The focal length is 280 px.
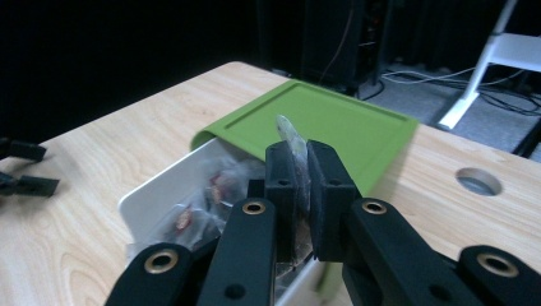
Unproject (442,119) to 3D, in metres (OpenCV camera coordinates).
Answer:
(0.894, -0.174, 1.433)

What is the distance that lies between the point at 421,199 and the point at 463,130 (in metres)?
1.335

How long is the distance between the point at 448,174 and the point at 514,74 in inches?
70.24

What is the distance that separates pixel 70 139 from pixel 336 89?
1.481 m

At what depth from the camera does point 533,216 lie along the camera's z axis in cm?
30.4

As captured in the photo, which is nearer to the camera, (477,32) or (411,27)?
(477,32)

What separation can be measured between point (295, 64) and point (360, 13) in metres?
0.455

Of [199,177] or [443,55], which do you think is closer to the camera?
[199,177]

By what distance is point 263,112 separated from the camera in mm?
259

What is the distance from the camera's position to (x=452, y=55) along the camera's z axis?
5.890 ft

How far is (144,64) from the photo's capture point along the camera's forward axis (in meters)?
1.080

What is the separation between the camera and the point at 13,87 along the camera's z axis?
76.6 cm

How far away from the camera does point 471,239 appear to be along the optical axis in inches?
11.26

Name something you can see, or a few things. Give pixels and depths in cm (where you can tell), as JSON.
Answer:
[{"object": "packet", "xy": [287, 137]}, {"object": "lid", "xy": [332, 120], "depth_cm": 24.5}]

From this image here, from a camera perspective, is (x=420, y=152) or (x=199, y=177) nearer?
(x=199, y=177)

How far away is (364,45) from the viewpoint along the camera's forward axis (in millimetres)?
1594

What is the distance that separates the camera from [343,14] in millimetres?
1381

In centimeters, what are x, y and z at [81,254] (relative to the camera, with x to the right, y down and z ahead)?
(-20.1, 10.8, 29.2)
